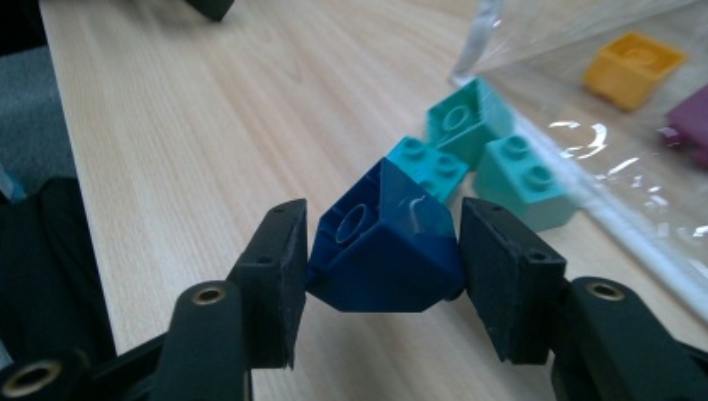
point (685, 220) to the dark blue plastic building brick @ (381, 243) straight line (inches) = 6.2
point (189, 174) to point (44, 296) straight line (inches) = 4.0
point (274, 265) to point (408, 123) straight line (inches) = 5.7
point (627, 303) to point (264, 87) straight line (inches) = 7.9
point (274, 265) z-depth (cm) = 7.0
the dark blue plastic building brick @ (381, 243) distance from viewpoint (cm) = 8.5
